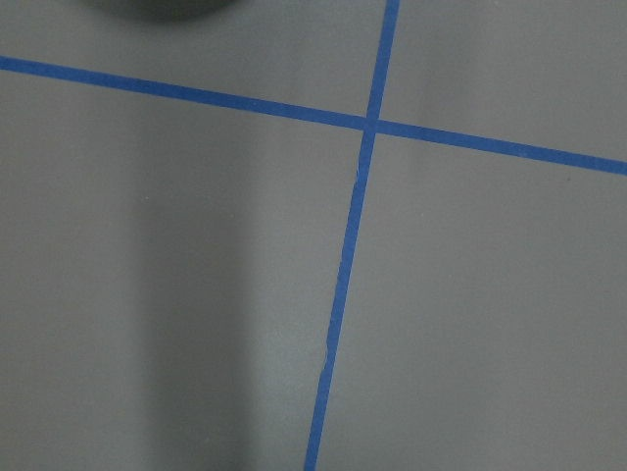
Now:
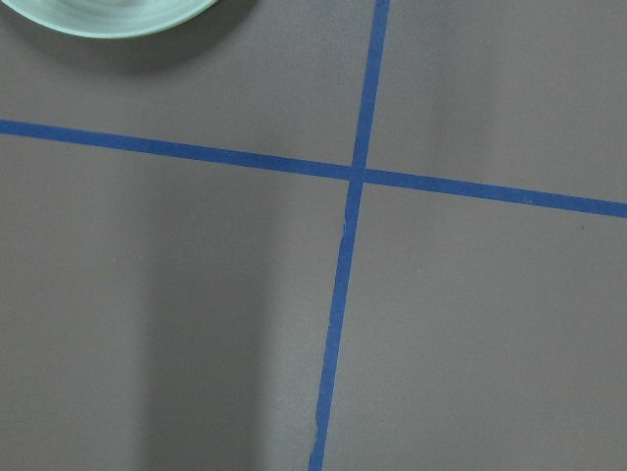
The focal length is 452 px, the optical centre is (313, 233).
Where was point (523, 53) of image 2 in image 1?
[527, 16]
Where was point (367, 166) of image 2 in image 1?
[381, 117]
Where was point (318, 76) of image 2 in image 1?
[338, 31]
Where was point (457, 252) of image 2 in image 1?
[456, 198]
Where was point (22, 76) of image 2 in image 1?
[56, 21]
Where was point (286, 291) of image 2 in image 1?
[303, 230]
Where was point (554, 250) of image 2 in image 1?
[543, 199]
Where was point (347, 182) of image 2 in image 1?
[361, 131]
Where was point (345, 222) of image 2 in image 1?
[358, 169]
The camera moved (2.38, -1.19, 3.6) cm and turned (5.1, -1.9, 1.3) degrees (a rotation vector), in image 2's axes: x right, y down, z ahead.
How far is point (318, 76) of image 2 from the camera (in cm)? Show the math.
Same point in image 1: (338, 31)
Lens distortion: small
Corrected for the turn = (338, 31) rotated by (-5.1, 1.9, -1.3) degrees = (348, 77)
Disparity in x = 348 - 318 = 30 px
Pixels from centre = 348 - 313 = 35 px
Depth = (focal length × move right - pixels from centre × move ahead) / disparity = (452 × 2.38 - 35 × 3.6) / 30 = (1075.76 - 126) / 30 = 949.76 / 30 = 31.7 cm
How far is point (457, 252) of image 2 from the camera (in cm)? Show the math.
Same point in image 1: (456, 198)
Lens distortion: small
Corrected for the turn = (456, 198) rotated by (-5.1, 1.9, -1.3) degrees = (472, 235)
Disparity in y = 235 - 252 = -17 px
Pixels from centre = 235 - 233 = 2 px
Depth = (focal length × move down - pixels from centre × move ahead) / disparity = (452 × (-1.19) - 2 × 3.6) / (-17) = (-537.88 - 7.2) / (-17) = -545.08 / (-17) = 32.1 cm
